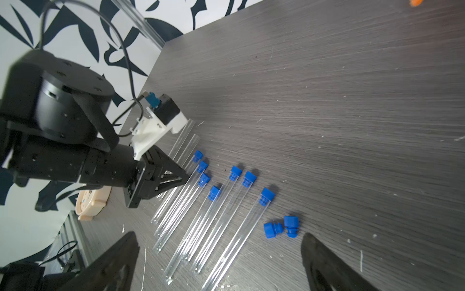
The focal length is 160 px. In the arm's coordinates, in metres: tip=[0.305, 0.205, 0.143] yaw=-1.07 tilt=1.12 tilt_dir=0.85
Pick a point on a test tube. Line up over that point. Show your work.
Test tube: at (231, 207)
Where the gripper would land: (290, 246)
Error right in the picture ≈ -0.078 m
Error up in the picture ≈ 0.049 m
Picture right, in the arm's axes = (cos(yaw), sin(yaw)) = (cos(-1.07), sin(-1.07)) = (0.480, -0.877)
Picture up, in the arm's axes = (-sin(yaw), cos(yaw)) = (0.877, 0.480)
Move = error right × picture right + error up × picture up = -0.078 × (0.480, -0.877) + 0.049 × (0.877, 0.480) = (0.006, 0.092) m
New position = tip + move = (0.305, 0.205) + (0.006, 0.092) = (0.311, 0.297) m
Distance to move = √(0.006² + 0.092²) = 0.092 m
Lined up to begin with (within 0.02 m)? 0.092 ≥ 0.02, so no
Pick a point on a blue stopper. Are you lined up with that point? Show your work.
Blue stopper: at (291, 220)
Where the gripper would land: (290, 246)
Error right in the picture ≈ 0.009 m
Error up in the picture ≈ 0.022 m
Picture right, in the arm's axes = (cos(yaw), sin(yaw)) = (cos(-1.07), sin(-1.07)) = (0.480, -0.877)
Picture up, in the arm's axes = (-sin(yaw), cos(yaw)) = (0.877, 0.480)
Move = error right × picture right + error up × picture up = 0.009 × (0.480, -0.877) + 0.022 × (0.877, 0.480) = (0.024, 0.003) m
New position = tip + move = (0.305, 0.205) + (0.024, 0.003) = (0.329, 0.208) m
Distance to move = √(0.024² + 0.003²) = 0.024 m
Lined up (within 0.02 m)? 0.024 ≥ 0.02, so no
